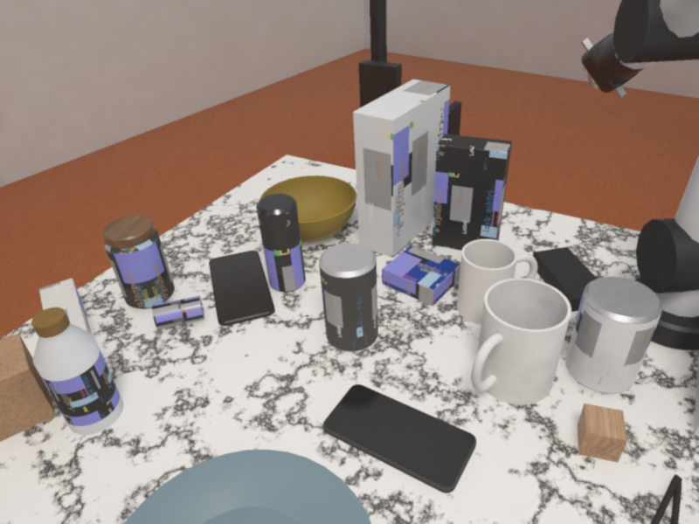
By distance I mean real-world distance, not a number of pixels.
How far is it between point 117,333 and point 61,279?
1.52 m

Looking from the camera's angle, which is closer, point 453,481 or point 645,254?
point 453,481

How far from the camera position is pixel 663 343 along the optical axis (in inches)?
24.77

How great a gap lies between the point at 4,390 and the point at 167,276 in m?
0.24

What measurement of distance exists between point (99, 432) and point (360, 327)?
1.005ft

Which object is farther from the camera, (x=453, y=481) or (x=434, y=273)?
(x=434, y=273)

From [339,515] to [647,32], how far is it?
0.62m

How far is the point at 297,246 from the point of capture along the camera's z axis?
28.36 inches

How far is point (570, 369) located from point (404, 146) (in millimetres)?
355

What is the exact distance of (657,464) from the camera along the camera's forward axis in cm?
51.1

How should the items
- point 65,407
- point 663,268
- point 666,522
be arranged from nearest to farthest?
point 666,522 → point 65,407 → point 663,268

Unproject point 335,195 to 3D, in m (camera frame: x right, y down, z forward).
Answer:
(-0.023, -0.114, 0.910)

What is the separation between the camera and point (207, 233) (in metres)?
0.90

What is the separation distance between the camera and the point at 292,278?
73.9 centimetres

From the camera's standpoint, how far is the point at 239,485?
0.50 metres

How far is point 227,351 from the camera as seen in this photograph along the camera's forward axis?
0.66 meters

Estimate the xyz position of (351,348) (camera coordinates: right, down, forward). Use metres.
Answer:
(0.003, 0.104, 0.644)

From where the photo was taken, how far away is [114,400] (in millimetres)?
579

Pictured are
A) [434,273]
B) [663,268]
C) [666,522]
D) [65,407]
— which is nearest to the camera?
[666,522]

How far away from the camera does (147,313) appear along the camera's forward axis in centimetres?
73.3

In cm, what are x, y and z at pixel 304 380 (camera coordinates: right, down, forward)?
(-5.2, 13.8, 62.0)

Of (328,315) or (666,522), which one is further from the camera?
(328,315)

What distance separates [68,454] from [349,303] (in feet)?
1.09
